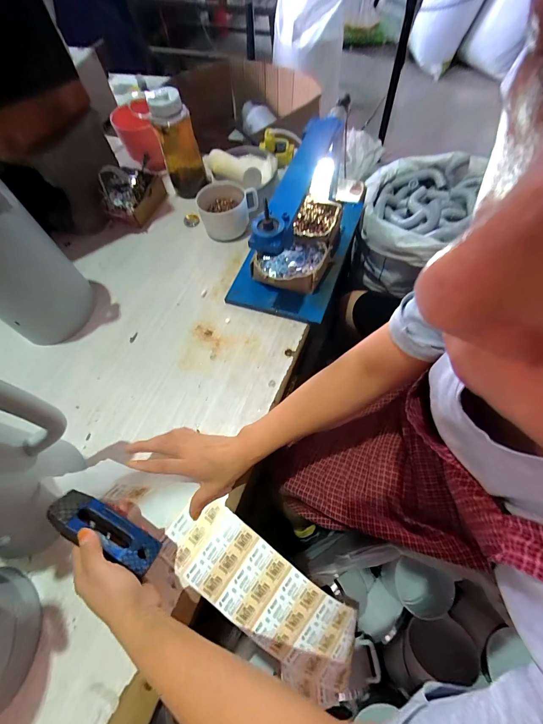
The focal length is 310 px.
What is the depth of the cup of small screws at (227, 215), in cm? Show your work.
Edges: (196, 203), (258, 203)
True size ≈ 13.9 cm
Apparent size = 258 - 196 = 62 px
Distance from the camera = focal length * true size / apparent size = 310 * 13.9 / 62 = 69.5 cm
